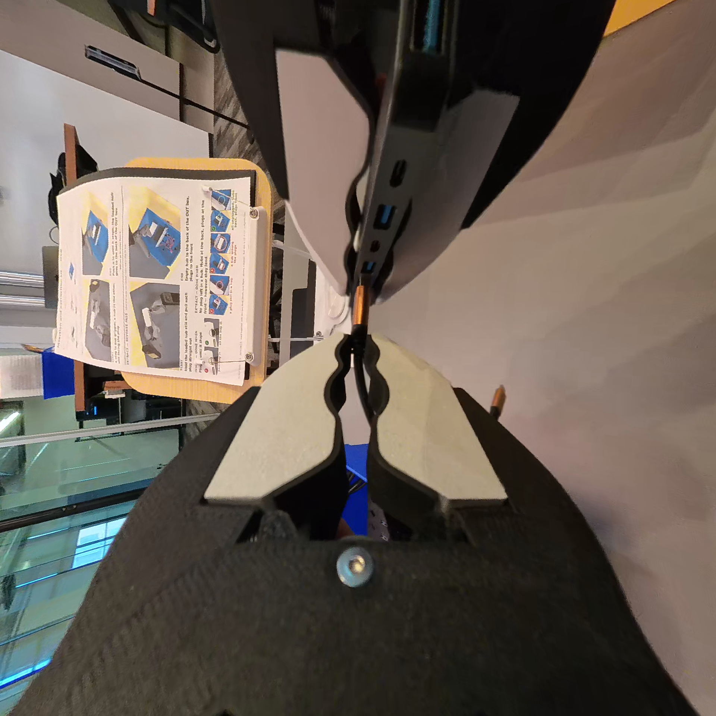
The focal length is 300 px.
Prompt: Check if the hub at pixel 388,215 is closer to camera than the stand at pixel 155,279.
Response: yes

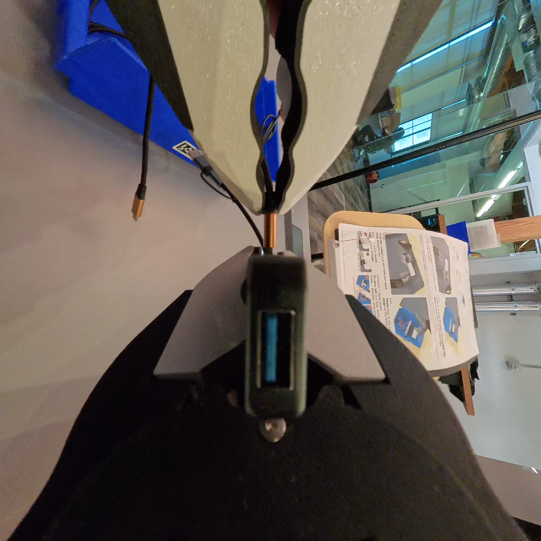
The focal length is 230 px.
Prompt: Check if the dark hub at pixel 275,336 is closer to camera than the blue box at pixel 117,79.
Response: yes

